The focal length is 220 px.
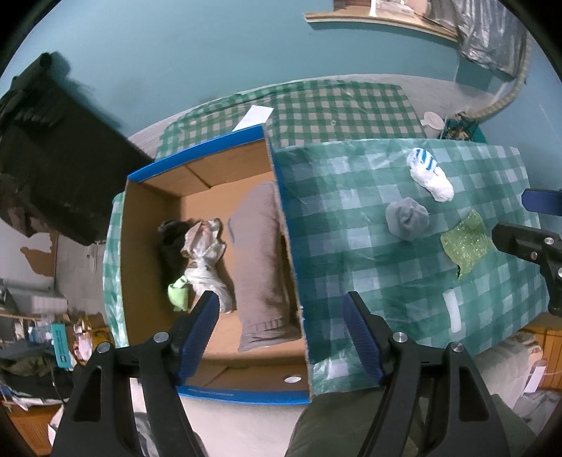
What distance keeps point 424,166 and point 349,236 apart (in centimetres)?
15.7

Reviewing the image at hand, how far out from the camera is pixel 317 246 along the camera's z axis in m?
0.299

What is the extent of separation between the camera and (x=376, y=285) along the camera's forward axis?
0.272 m

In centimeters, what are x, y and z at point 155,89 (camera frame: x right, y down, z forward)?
(-52.9, -63.0, 64.1)

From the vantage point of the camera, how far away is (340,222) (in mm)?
300

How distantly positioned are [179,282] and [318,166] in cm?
27.5

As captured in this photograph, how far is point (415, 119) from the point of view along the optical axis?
2.090 feet

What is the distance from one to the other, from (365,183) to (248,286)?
228 mm

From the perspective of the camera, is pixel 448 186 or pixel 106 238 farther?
pixel 106 238

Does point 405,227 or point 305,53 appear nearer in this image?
point 405,227

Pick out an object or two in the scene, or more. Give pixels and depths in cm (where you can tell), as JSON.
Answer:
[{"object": "cardboard box", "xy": [148, 197], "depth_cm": 30.7}, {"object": "walls", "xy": [211, 46]}, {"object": "large dark furniture mass", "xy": [46, 151]}, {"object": "grey folded cloth", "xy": [260, 253], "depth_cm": 23.0}]

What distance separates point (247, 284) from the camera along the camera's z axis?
0.223m

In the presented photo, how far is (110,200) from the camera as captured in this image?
0.794 meters

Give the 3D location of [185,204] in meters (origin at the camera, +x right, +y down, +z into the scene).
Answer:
(-0.166, -0.057, 0.355)

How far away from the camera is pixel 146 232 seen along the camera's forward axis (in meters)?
0.293

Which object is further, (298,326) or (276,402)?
(298,326)

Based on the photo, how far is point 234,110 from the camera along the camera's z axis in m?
0.809

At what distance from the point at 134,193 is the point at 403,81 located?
3.548 ft
